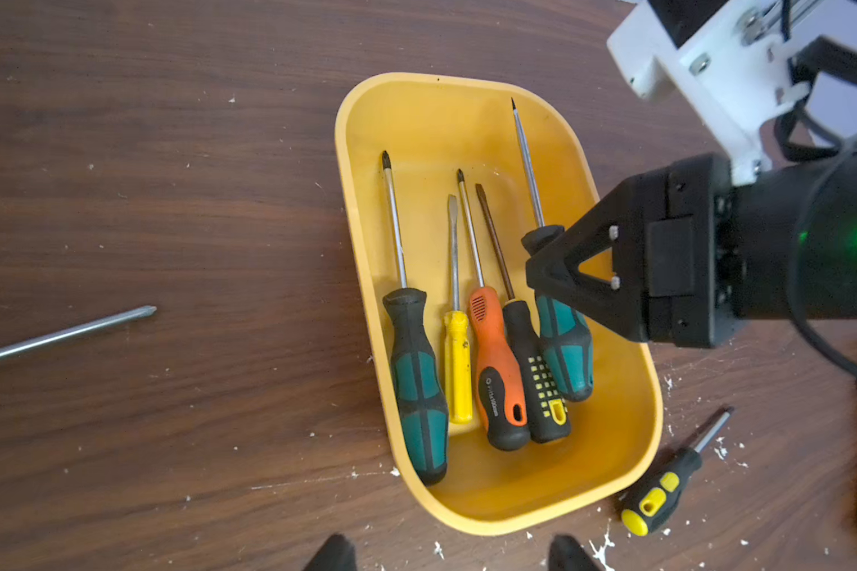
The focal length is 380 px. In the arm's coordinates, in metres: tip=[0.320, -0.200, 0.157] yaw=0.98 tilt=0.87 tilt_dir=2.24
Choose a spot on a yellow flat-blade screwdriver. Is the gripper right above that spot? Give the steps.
Yellow flat-blade screwdriver: at (458, 364)
Going straight down, the gripper lands at: (363, 499)
Offset right in the picture ≈ 0.051 m
Offset up in the picture ≈ 0.074 m
Picture right, in the arm's axes = (cos(yaw), sin(yaw)) = (cos(0.98), sin(0.98)) = (0.557, 0.830)
Picture up, in the arm's axes = (-sin(yaw), cos(yaw)) = (-0.830, 0.557)
Move = offset right × picture right + offset up × picture up = 0.051 × (0.557, 0.830) + 0.074 × (-0.830, 0.557) = (-0.033, 0.084) m
Target = tip + move = (0.320, -0.200) + (-0.033, 0.084) = (0.287, -0.116) m
Length of the move = √((-0.033)² + 0.084²) = 0.090 m
Lined up (within 0.02 m)? 0.090 ≥ 0.02, so no
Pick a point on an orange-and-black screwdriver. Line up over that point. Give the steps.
Orange-and-black screwdriver: at (496, 371)
Going straight down, the gripper lands at: (363, 499)
Offset right in the picture ≈ 0.072 m
Offset up in the picture ≈ 0.069 m
Picture right, in the arm's axes = (cos(yaw), sin(yaw)) = (cos(0.98), sin(0.98)) = (0.557, 0.830)
Picture up, in the arm's axes = (-sin(yaw), cos(yaw)) = (-0.830, 0.557)
Move = offset right × picture right + offset up × picture up = 0.072 × (0.557, 0.830) + 0.069 × (-0.830, 0.557) = (-0.017, 0.098) m
Target = tip + move = (0.320, -0.200) + (-0.017, 0.098) = (0.303, -0.102) m
Length of the move = √((-0.017)² + 0.098²) = 0.099 m
Lined up already (within 0.02 m)? 0.099 ≥ 0.02, so no
